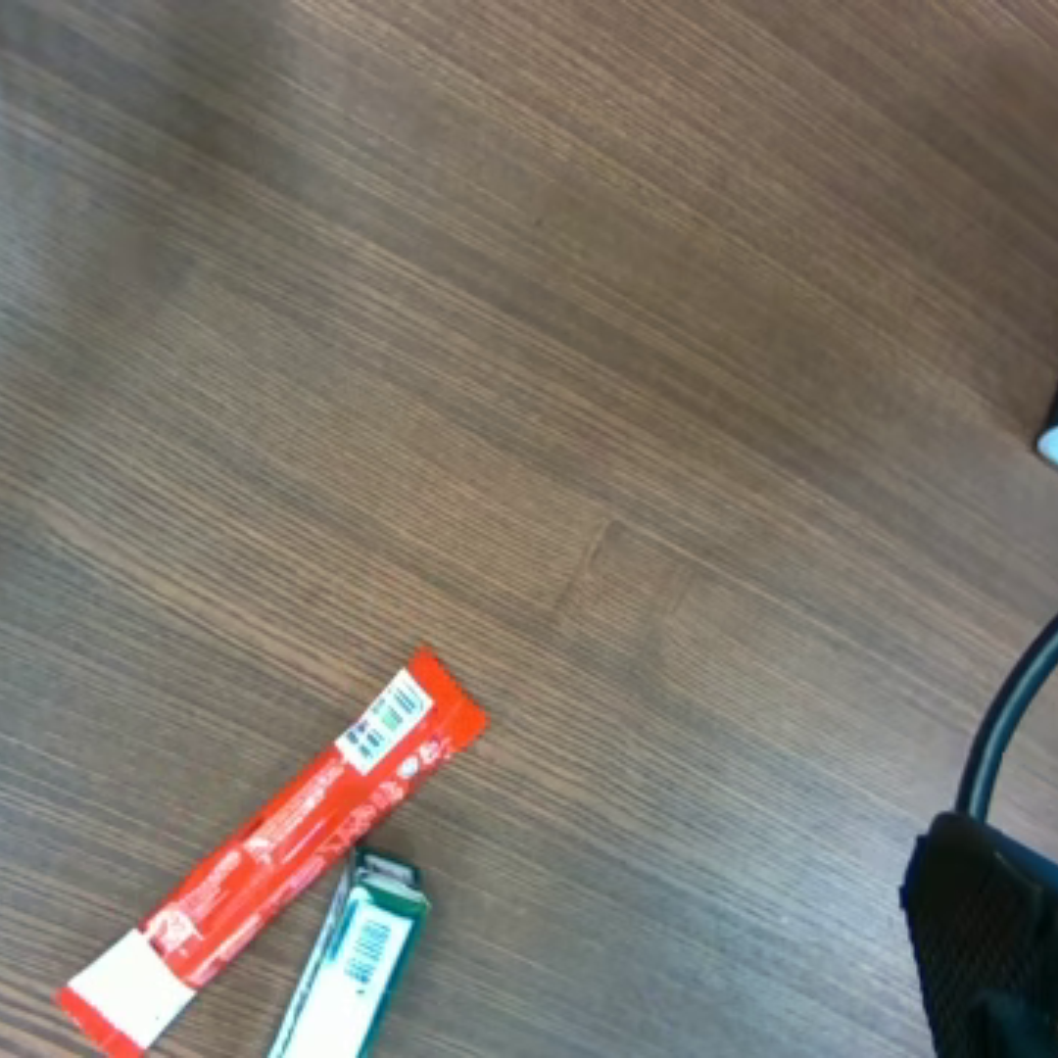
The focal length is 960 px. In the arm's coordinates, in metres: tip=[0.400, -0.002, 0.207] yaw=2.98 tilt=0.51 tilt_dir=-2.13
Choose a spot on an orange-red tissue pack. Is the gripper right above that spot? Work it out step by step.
Orange-red tissue pack: at (127, 994)
Where the gripper would land: (290, 642)
Offset right in the picture ≈ -0.050 m
Offset up in the picture ≈ -0.109 m
Picture right, in the arm's axes = (cos(yaw), sin(yaw)) = (cos(2.98), sin(2.98)) = (-0.987, 0.161)
Picture up, in the arm's axes = (-sin(yaw), cos(yaw)) = (-0.161, -0.987)
Move = offset right · picture right + offset up · picture up = -0.050 · (-0.987, 0.161) + (-0.109) · (-0.161, -0.987) = (0.067, 0.100) m
Goal = tip + move = (0.400, -0.002) + (0.067, 0.100) = (0.467, 0.098) m
Distance to move = √(0.067² + 0.100²) = 0.120 m
Lined up (within 0.02 m)? 0.120 ≥ 0.02, so no
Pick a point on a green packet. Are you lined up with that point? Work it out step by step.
Green packet: at (374, 915)
Where the gripper would land: (290, 642)
Offset right in the picture ≈ 0.023 m
Offset up in the picture ≈ -0.077 m
Picture right, in the arm's axes = (cos(yaw), sin(yaw)) = (cos(2.98), sin(2.98)) = (-0.987, 0.161)
Picture up, in the arm's axes = (-sin(yaw), cos(yaw)) = (-0.161, -0.987)
Move = offset right · picture right + offset up · picture up = 0.023 · (-0.987, 0.161) + (-0.077) · (-0.161, -0.987) = (-0.010, 0.080) m
Goal = tip + move = (0.400, -0.002) + (-0.010, 0.080) = (0.390, 0.078) m
Distance to move = √((-0.010)² + 0.080²) = 0.081 m
Lined up (within 0.02 m)? 0.081 ≥ 0.02, so no
